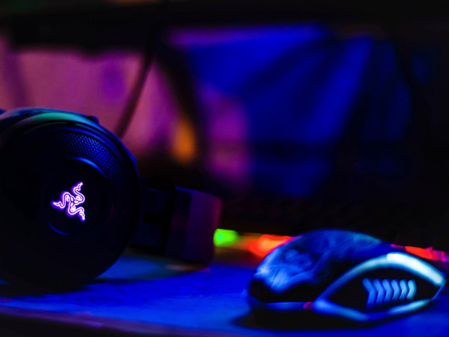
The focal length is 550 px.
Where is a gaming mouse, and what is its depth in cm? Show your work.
Position in the image: (343, 277)
Edges: (253, 274), (444, 280)
Span in pixels = √((444 − 253)² + (280 − 274)²) = 191 px
True span ≈ 9.6 cm
Depth = focal length × true span ÷ span in pixels = 550 × 9.6 ÷ 191 = 27.6 cm
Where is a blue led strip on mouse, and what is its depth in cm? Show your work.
Position in the image: (381, 288)
Edges: (312, 307), (439, 272)
Span in pixels = √((439 − 312)² + (307 − 272)²) = 132 px
True span ≈ 6.6 cm
Depth = focal length × true span ÷ span in pixels = 550 × 6.6 ÷ 132 = 27.5 cm
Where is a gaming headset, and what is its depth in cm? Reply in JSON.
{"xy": [32, 200], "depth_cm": 29.8}
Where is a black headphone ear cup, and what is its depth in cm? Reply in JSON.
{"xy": [45, 196], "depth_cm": 30.1}
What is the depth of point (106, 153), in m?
0.325
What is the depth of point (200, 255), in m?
0.395
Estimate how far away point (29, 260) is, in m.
0.302
